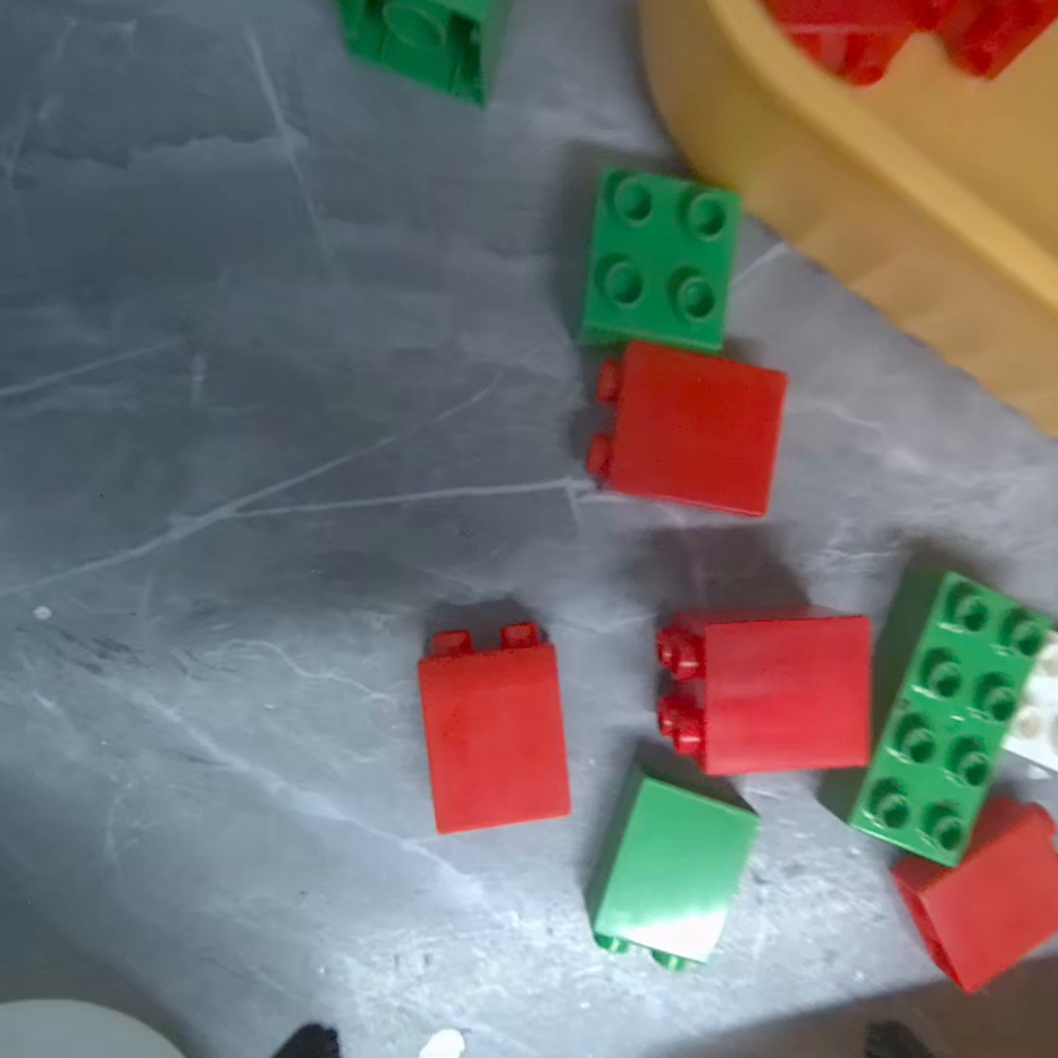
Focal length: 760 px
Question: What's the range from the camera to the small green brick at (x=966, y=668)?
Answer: 7.3 inches

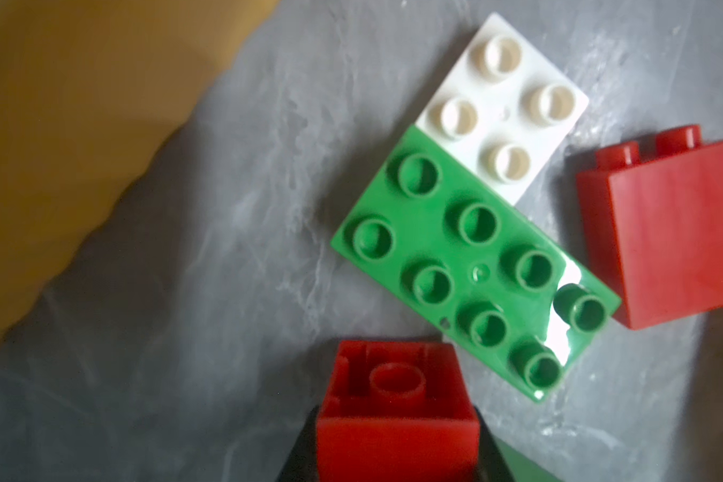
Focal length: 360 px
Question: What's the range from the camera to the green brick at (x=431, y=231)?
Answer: 3.3 inches

